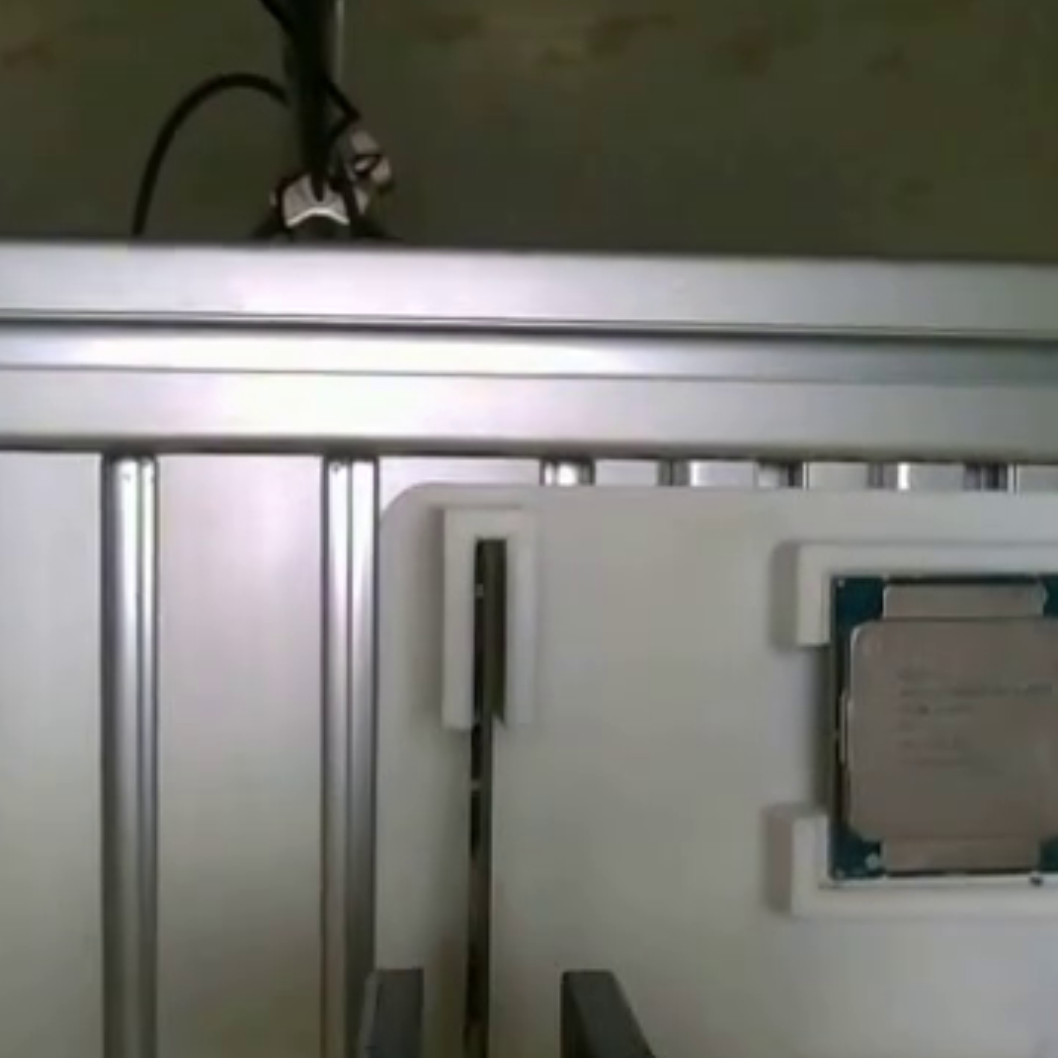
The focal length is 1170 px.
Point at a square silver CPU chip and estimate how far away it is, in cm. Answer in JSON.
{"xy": [961, 691], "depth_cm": 19.4}
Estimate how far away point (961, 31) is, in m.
1.10
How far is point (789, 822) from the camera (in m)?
0.20
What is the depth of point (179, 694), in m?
0.21
